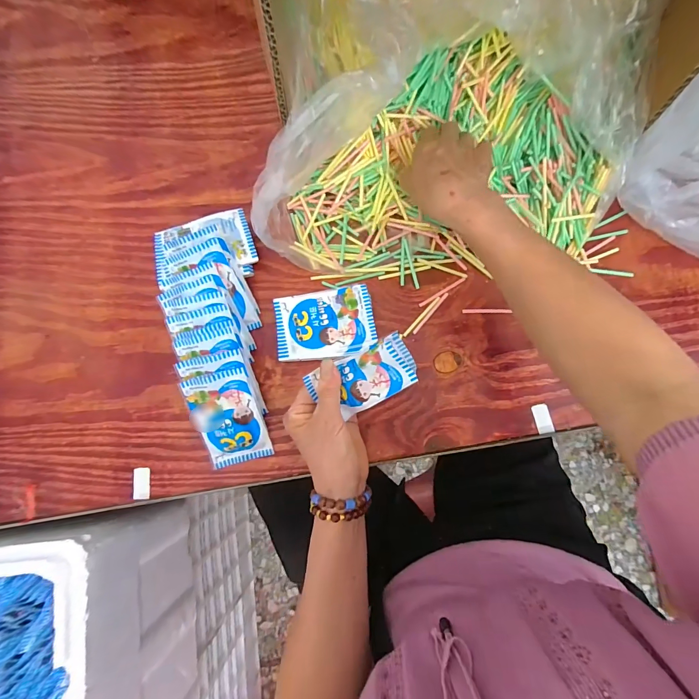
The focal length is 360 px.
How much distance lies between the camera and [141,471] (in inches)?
15.28

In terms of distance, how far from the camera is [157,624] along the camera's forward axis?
450 millimetres

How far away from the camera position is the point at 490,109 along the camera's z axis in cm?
41.9

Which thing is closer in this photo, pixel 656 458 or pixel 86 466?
pixel 656 458

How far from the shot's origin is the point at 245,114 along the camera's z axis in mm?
458

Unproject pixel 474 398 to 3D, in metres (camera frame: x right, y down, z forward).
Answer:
(0.137, 0.054, 0.392)

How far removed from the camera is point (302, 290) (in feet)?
1.362

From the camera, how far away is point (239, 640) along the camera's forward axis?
0.805 metres

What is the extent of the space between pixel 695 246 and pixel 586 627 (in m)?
0.396

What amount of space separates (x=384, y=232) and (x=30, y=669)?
68.6cm

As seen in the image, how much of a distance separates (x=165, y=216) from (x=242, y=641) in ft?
2.988

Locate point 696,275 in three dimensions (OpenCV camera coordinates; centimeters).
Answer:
(40.1, -8.5, 41.3)

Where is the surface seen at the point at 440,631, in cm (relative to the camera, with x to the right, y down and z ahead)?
(7.0, 21.6, 27.5)

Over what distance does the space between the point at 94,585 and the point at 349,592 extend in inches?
10.29

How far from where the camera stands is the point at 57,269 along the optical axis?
0.428 m

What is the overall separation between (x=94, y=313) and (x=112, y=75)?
0.324 meters

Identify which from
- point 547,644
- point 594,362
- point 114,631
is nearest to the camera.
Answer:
point 547,644

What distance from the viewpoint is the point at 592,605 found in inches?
9.79

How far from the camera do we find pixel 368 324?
39.4 centimetres

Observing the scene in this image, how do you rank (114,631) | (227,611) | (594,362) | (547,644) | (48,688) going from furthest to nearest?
(227,611) → (48,688) → (114,631) → (594,362) → (547,644)

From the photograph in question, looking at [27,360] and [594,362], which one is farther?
[27,360]

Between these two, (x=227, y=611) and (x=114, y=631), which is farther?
(x=227, y=611)

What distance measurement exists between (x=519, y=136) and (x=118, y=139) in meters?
0.490
